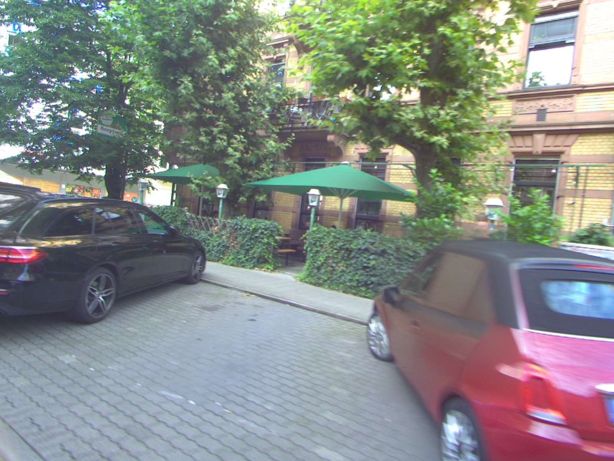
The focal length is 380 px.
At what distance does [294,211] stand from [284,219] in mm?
578

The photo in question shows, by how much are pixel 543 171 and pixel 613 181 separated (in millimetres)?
1469

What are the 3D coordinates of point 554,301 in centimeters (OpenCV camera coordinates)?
(141, 39, 209)

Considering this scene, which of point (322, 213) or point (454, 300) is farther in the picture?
point (322, 213)

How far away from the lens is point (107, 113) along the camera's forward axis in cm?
1229

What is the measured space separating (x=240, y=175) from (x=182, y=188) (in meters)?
7.33

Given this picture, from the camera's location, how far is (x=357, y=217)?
12.8 meters

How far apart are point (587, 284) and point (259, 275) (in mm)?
7418

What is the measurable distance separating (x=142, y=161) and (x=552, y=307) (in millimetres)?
15217

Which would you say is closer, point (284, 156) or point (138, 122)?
point (284, 156)

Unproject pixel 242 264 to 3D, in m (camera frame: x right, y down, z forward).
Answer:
(-1.67, 0.85, 9.89)

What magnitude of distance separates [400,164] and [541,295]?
29.9 feet

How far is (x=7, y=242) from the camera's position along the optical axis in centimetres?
389

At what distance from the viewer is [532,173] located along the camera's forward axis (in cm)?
1086

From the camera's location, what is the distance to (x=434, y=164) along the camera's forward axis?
830cm

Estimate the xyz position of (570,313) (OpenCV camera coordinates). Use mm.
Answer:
(1461, 442, 2020)

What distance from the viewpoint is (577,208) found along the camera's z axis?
906 centimetres

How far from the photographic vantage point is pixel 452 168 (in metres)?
8.05

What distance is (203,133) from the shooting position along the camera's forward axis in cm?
1044

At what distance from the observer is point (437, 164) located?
27.3 feet

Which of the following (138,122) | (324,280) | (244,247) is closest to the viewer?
(324,280)

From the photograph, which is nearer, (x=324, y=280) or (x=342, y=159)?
(x=324, y=280)

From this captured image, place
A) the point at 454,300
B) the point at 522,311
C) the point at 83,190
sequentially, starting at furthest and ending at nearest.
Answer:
the point at 83,190, the point at 454,300, the point at 522,311
